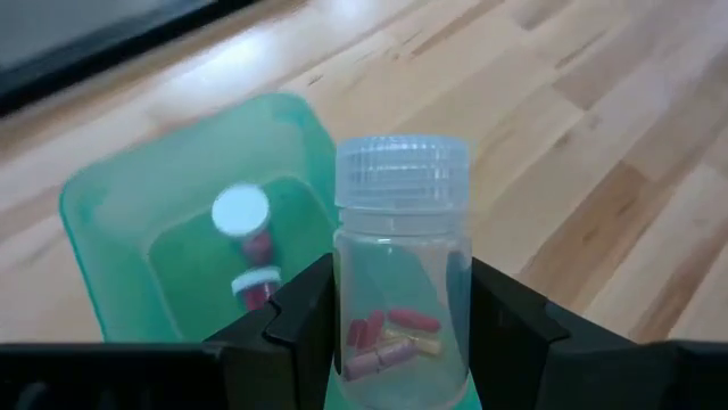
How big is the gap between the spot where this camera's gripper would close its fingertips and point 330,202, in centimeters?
15.7

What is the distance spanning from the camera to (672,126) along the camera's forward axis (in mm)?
323

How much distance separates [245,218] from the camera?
18.7 centimetres

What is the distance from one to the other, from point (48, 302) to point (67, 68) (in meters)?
0.17

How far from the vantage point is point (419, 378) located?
8.3 cm

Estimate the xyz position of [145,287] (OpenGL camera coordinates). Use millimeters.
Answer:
(-136, -49, -224)

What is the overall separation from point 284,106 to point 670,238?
311 millimetres

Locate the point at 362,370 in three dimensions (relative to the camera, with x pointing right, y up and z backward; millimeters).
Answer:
(-1, -38, -85)

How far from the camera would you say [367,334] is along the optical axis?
0.09 metres

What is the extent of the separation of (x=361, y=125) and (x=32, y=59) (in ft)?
0.82

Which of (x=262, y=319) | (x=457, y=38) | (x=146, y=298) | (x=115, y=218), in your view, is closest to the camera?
(x=262, y=319)

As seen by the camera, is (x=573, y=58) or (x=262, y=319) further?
(x=573, y=58)

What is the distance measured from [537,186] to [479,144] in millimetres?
55

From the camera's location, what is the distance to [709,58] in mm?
370

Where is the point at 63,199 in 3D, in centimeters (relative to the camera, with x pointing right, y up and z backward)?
(-20.4, 0.5, -24.5)

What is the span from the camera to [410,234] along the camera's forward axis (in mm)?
84

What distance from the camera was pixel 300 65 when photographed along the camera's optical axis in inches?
12.53

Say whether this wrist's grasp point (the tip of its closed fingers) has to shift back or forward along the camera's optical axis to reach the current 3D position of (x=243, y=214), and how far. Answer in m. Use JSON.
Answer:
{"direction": "forward", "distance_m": 0.078}

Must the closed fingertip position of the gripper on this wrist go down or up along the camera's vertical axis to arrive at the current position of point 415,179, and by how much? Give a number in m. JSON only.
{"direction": "up", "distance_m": 0.026}

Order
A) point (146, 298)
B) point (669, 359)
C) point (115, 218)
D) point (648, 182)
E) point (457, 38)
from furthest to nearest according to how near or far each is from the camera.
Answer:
point (457, 38), point (648, 182), point (115, 218), point (146, 298), point (669, 359)

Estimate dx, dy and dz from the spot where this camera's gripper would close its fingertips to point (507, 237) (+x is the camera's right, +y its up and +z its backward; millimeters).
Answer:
(90, -2, -151)

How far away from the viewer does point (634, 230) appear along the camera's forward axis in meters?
0.27

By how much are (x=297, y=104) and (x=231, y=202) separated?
0.14 metres

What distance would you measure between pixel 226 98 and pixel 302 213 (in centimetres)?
12.1

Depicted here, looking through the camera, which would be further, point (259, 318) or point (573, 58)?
point (573, 58)

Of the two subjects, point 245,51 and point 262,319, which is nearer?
point 262,319

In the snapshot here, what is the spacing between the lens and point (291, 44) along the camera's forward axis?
12.94 inches
